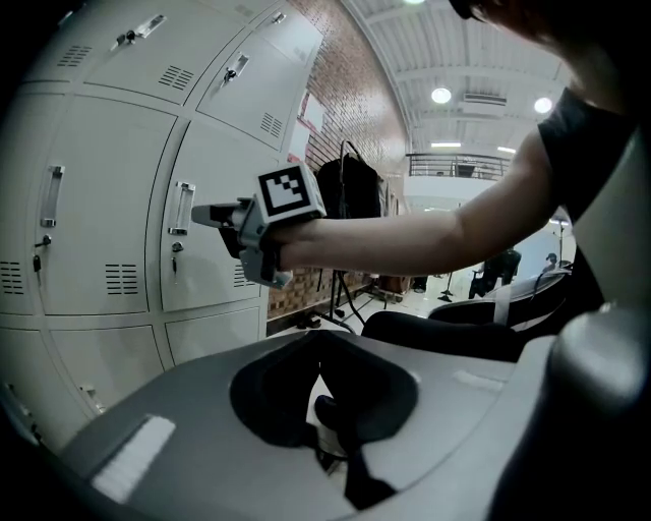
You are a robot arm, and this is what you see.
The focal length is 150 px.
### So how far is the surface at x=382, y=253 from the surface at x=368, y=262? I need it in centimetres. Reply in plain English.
As the crow flies, the surface at x=382, y=253 to the surface at x=368, y=262 is 1.9 cm.

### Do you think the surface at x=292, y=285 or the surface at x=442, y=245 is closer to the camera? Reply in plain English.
Measured from the camera, the closer of the surface at x=292, y=285 and the surface at x=442, y=245 is the surface at x=442, y=245.

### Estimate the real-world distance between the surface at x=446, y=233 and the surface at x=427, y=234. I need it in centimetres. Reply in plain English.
The surface at x=446, y=233 and the surface at x=427, y=234 are 2.5 cm apart.

